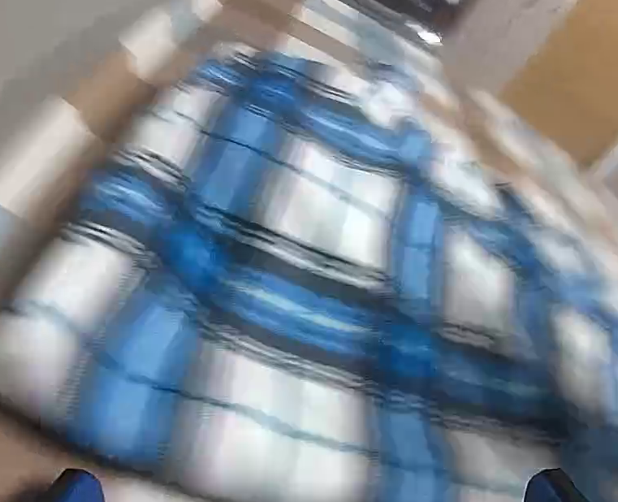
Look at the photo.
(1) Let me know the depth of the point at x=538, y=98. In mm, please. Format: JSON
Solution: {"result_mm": 1964}
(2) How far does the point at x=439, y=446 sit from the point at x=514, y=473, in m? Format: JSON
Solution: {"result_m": 0.033}
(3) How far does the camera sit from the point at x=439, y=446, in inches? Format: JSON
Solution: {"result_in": 5.6}
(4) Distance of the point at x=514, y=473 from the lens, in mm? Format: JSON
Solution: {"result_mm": 148}
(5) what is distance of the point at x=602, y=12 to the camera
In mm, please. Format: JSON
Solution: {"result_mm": 1662}
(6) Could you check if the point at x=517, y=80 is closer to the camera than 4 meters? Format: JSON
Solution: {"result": true}
